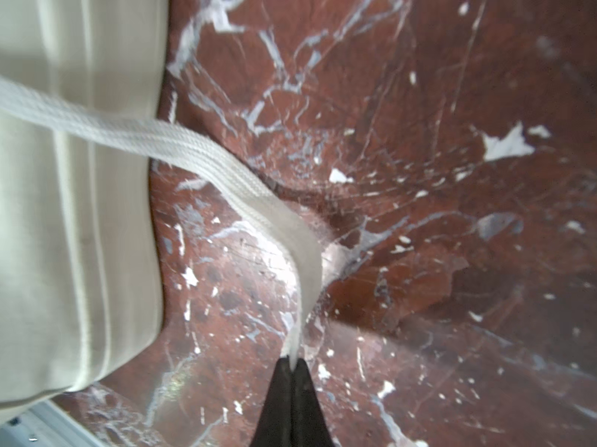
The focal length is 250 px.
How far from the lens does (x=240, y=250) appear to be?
120mm

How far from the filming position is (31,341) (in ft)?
0.307

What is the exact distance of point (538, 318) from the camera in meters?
0.087

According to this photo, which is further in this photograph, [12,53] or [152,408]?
[152,408]

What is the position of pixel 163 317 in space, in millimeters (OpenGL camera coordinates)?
(-84, -55, -153)

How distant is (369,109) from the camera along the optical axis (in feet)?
0.283

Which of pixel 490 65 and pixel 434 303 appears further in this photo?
pixel 434 303

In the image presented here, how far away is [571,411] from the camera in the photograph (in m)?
0.091

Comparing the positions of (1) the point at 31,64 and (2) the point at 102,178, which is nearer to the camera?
(1) the point at 31,64

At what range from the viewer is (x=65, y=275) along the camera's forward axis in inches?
3.76

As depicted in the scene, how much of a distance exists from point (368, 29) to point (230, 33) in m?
0.050

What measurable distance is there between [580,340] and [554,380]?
0.054 ft

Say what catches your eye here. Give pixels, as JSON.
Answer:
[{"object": "flat lace", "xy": [244, 189]}]

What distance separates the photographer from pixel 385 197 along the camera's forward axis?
0.302ft

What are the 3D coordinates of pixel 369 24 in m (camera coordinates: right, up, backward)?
(0.022, 0.058, -0.080)

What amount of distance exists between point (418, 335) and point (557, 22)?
9.7 cm

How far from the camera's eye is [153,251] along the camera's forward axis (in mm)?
136

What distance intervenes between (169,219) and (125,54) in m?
0.069
